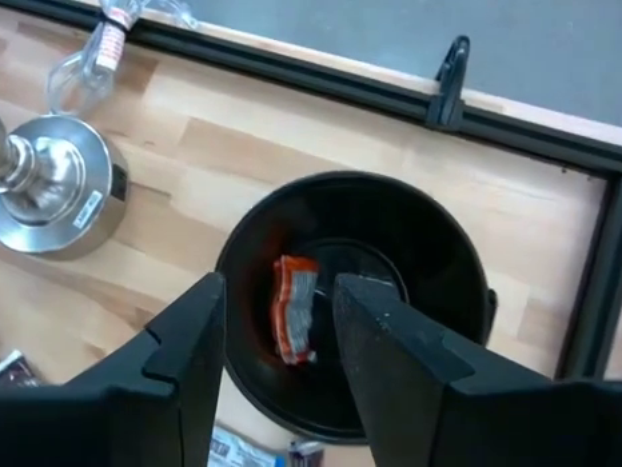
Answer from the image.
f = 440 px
the red bar forward offset from fingertips along the approach axis (m) ... 0.191
the black basket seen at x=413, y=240 side relative to gripper (left/right) ... right
depth at the black basket (m) ... 0.295
